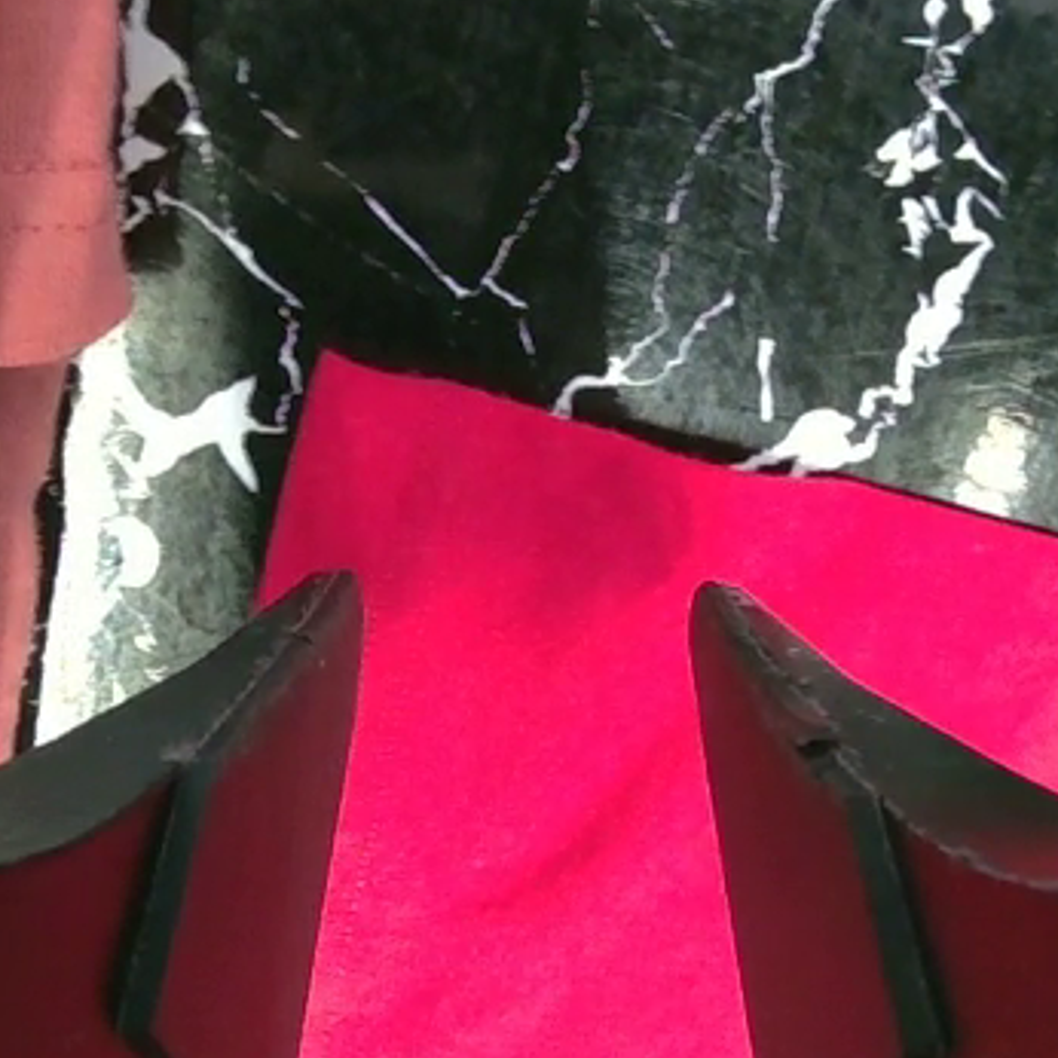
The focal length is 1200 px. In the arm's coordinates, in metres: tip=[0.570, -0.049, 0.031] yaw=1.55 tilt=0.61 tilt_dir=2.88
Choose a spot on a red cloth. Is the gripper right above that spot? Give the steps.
Red cloth: pixel (524, 998)
Going straight down, the gripper lands at: (509, 566)
Gap right in the picture: about 0.003 m
Gap up in the picture: about -0.073 m
Picture right, in the arm's axes = (cos(yaw), sin(yaw)) = (cos(1.55), sin(1.55)) = (0.021, 1.000)
Picture up, in the arm's axes = (-sin(yaw), cos(yaw)) = (-1.000, 0.021)
Move = gap right * picture right + gap up * picture up = 0.003 * (0.021, 1.000) + (-0.073) * (-1.000, 0.021) = (0.073, 0.001) m
Goal = tip + move = (0.570, -0.049) + (0.073, 0.001) = (0.643, -0.048) m
Distance to move = sqrt(0.073^2 + 0.001^2) = 0.073 m
Lined up (within 0.02 m)? 0.073 >= 0.02, so no
